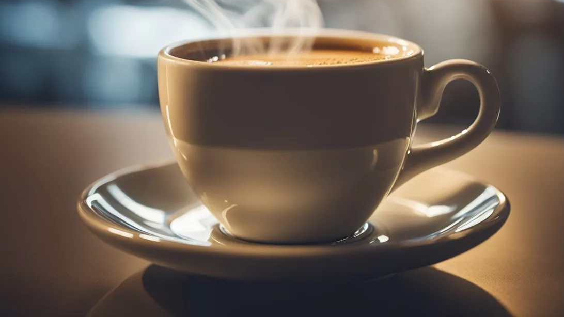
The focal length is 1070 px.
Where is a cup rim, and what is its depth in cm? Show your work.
Position in the image: (290, 34)
Opposite edges: (157, 54), (419, 47)
Apparent span = sqrt((419 - 157)^2 + (54 - 47)^2) = 262 px
Physical span ≈ 10.4 cm
Depth = focal length * physical span / apparent span = 1070 * 10.4 / 262 = 42.5 cm
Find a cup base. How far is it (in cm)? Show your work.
Position in the image: (345, 240)
Opposite edges: (220, 233), (370, 234)
Apparent span = sqrt((370 - 220)^2 + (234 - 233)^2) = 150 px
Physical span ≈ 5.4 cm
Depth = focal length * physical span / apparent span = 1070 * 5.4 / 150 = 38.5 cm
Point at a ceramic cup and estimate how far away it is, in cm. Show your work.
Position in the image: (308, 133)
Opposite edges: (172, 146), (499, 113)
Apparent span = sqrt((499 - 172)^2 + (146 - 113)^2) = 329 px
Physical span ≈ 11.1 cm
Depth = focal length * physical span / apparent span = 1070 * 11.1 / 329 = 36.1 cm
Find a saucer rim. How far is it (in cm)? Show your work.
Position in the image: (265, 250)
Opposite edges: (83, 221), (500, 227)
Apparent span = sqrt((500 - 83)^2 + (227 - 221)^2) = 417 px
Physical span ≈ 12.7 cm
Depth = focal length * physical span / apparent span = 1070 * 12.7 / 417 = 32.6 cm
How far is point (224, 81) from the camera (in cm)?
35.1
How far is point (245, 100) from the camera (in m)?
0.350
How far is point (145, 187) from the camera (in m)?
0.418
